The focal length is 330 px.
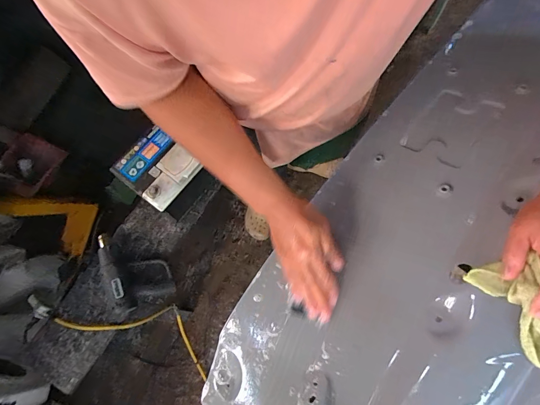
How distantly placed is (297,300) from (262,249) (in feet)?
3.12

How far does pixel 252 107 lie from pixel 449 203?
0.33m

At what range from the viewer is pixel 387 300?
46.0cm

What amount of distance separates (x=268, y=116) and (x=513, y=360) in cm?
42.7

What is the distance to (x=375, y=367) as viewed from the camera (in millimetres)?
430

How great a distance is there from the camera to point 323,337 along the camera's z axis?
18.91 inches

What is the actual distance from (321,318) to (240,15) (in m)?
0.41

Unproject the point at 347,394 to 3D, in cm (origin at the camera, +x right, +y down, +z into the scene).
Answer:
(10.2, 25.4, 43.4)

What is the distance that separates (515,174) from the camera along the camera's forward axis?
1.539ft

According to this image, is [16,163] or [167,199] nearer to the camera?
[167,199]

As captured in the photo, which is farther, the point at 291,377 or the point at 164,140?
the point at 164,140

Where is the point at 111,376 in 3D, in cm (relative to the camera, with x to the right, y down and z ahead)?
(-61.0, 67.1, 126.6)

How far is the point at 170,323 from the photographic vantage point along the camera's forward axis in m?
1.34

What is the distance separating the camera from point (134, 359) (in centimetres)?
129.0

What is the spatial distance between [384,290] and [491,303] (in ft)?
0.42

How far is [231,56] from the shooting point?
29.8 centimetres

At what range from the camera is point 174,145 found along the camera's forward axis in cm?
83.9

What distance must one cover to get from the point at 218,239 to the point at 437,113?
1.05 meters

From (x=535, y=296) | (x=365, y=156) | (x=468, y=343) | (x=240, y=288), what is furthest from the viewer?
(x=240, y=288)

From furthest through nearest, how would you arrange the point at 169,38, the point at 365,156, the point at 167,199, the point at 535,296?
1. the point at 167,199
2. the point at 365,156
3. the point at 535,296
4. the point at 169,38

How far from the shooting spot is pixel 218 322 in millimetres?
1341

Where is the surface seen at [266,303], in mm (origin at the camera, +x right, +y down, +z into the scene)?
(-5, 166, 540)

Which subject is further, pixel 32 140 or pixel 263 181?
pixel 32 140
